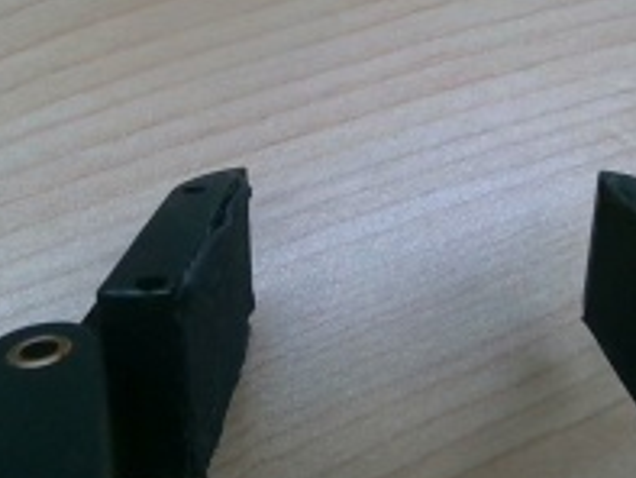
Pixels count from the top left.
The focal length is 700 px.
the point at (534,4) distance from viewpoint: 6 inches
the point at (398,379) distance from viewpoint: 4 inches
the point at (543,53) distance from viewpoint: 6 inches
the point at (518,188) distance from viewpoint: 5 inches
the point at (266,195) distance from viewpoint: 5 inches
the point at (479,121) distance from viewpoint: 5 inches
